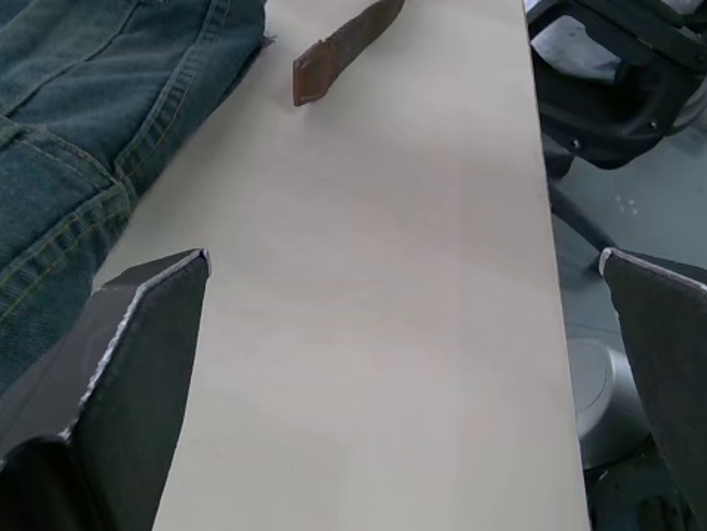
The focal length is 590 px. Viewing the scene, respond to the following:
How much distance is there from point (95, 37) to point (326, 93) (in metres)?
0.119

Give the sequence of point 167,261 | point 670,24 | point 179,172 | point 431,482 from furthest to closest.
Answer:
point 670,24 → point 179,172 → point 431,482 → point 167,261

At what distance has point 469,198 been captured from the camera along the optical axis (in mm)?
291

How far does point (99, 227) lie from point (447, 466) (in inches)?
5.56

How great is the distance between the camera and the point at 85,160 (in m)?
0.212

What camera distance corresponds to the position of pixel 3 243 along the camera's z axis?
0.588 feet

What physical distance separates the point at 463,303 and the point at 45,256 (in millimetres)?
156

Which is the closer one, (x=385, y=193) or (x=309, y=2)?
(x=385, y=193)

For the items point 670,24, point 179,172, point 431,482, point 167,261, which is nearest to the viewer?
point 167,261

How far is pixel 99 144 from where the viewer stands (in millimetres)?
220

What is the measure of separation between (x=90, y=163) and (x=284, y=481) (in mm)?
131

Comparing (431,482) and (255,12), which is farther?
(255,12)

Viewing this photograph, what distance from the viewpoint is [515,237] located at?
0.281 m

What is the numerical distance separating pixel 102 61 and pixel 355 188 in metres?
0.127

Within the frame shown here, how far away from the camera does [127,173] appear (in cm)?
21.8

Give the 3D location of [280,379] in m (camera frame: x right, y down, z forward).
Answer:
(-0.025, 0.039, 0.202)

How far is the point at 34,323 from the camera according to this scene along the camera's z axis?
169 millimetres

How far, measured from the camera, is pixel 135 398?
7.0cm

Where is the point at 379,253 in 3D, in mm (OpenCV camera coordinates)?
(11, -5, 253)

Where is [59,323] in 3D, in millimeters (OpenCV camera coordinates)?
(-87, 17, 174)

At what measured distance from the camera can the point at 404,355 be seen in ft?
0.723

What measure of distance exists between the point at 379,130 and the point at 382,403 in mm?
160

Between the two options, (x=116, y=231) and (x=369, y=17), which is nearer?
(x=116, y=231)
